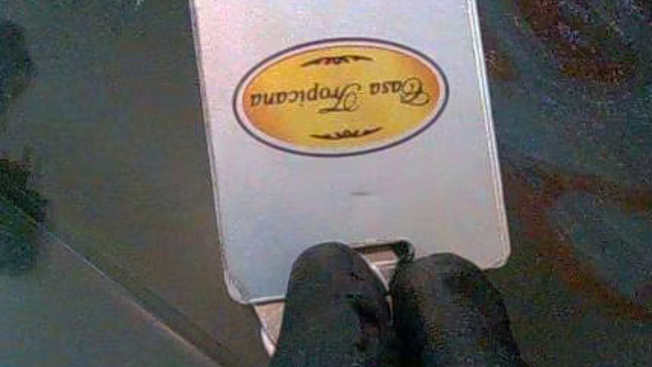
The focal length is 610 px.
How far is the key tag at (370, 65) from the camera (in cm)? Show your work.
Physical span ≈ 5.3 cm
Endpoints: (202, 88), (481, 51)
Span in pixels = √((481 - 202)² + (88 - 51)²) = 281 px
Depth = focal length × physical span / span in pixels = 610 × 5.3 / 281 = 11.5 cm
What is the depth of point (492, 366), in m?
0.066
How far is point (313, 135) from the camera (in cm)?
11.0
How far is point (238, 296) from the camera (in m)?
0.108
